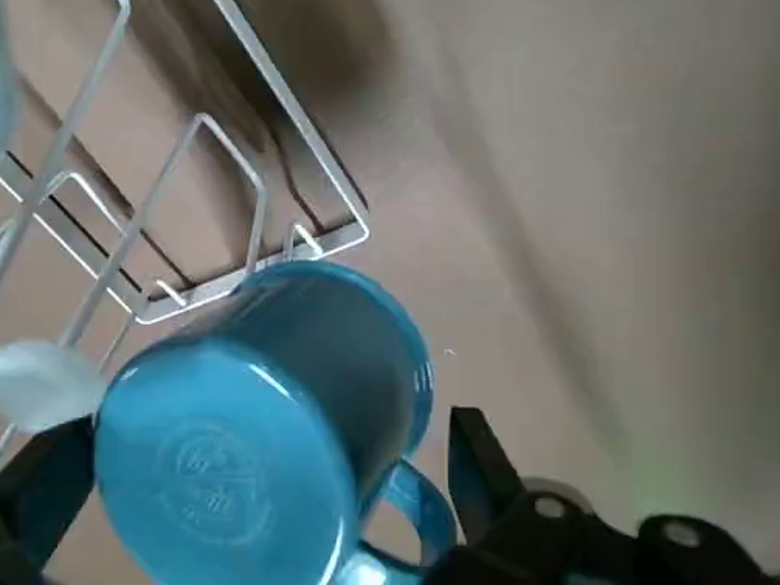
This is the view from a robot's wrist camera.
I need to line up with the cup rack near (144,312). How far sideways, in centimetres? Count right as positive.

-7.9

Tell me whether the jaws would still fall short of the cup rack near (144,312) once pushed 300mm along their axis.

No

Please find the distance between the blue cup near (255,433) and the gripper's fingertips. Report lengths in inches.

1.4

